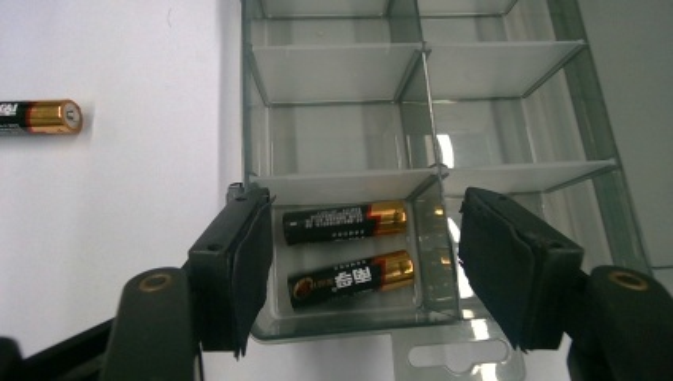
**How wide is the AA battery at column 365, row 219 where the fingers would close on it?**
13 mm

**What's the depth to the AA battery at column 365, row 219?**
138 mm

**How much does the AA battery at column 365, row 219 measure along its longest side?**
48 mm

